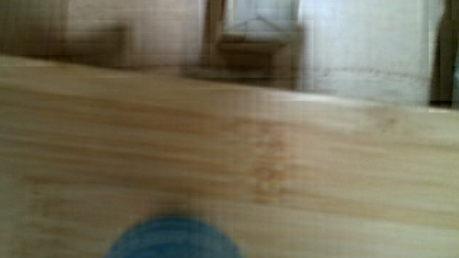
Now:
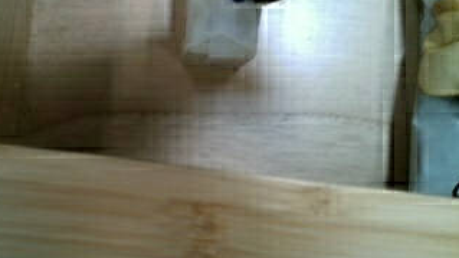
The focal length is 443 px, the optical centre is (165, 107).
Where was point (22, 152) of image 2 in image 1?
[92, 68]
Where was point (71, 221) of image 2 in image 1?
[140, 136]
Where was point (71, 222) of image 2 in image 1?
[140, 138]
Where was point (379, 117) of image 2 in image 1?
[418, 73]
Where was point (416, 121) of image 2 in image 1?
out of view
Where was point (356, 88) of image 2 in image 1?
[397, 44]
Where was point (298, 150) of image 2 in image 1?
hidden
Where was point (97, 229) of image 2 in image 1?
[165, 145]
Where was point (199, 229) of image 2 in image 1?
[266, 146]
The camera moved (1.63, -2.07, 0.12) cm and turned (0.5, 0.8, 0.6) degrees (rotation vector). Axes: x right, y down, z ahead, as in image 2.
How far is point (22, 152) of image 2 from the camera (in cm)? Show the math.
Match in image 1: (92, 68)
Lens distortion: small
Corrected for the turn = (92, 68) rotated by (-0.5, -0.8, -0.6) degrees = (85, 73)
Disparity in y = 73 - 152 = -79 px
Pixels from centre = 73 - 107 = -34 px
Depth = (focal length * move down - pixels from centre * move ahead) / disparity = (443 * (-2.07) - (-34) * 0.12) / (-79) = (-917.01 - (-4.08)) / (-79) = -912.93 / (-79) = 11.6 cm
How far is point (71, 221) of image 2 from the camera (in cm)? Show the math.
Match in image 1: (140, 136)
Lens distortion: small
Corrected for the turn = (140, 136) rotated by (-0.5, -0.8, -0.6) degrees = (134, 140)
Disparity in y = 140 - 221 = -81 px
Pixels from centre = 140 - 107 = 33 px
Depth = (focal length * move down - pixels from centre * move ahead) / disparity = (443 * (-2.07) - 33 * 0.12) / (-81) = (-917.01 - 3.96) / (-81) = -920.97 / (-81) = 11.4 cm
